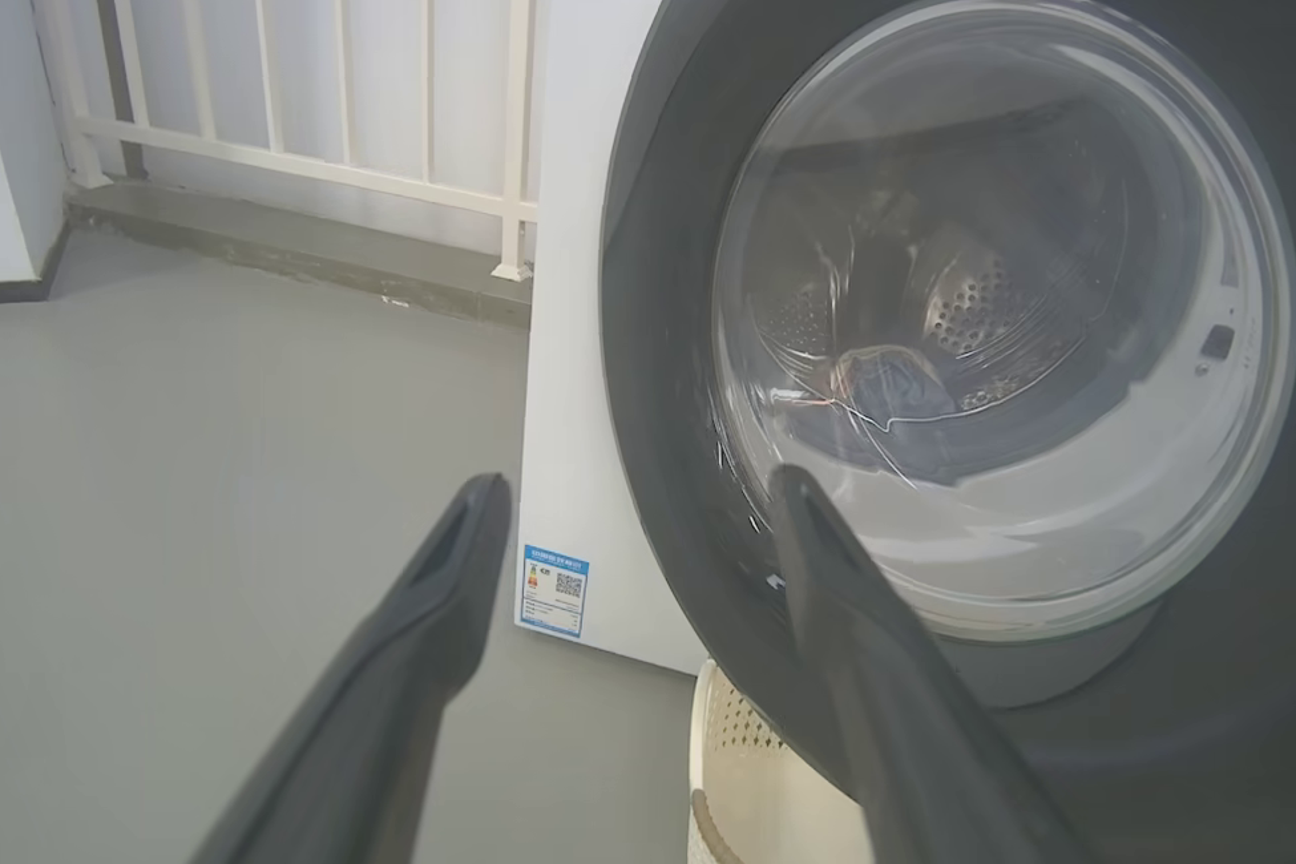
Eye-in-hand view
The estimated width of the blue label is 2.6 inches.
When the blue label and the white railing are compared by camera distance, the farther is the white railing.
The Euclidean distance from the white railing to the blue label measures 39.7 inches.
